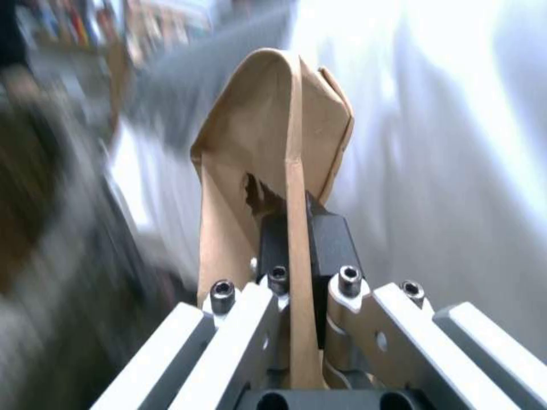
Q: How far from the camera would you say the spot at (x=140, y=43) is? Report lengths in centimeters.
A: 154.0 cm
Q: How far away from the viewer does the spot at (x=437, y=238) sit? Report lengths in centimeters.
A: 17.5 cm
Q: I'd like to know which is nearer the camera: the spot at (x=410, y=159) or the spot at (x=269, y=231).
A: the spot at (x=269, y=231)
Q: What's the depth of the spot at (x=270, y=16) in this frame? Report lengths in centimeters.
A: 30.6 cm
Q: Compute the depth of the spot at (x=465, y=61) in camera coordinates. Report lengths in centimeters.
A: 16.7 cm
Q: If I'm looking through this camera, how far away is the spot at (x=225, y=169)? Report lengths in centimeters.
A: 18.2 cm
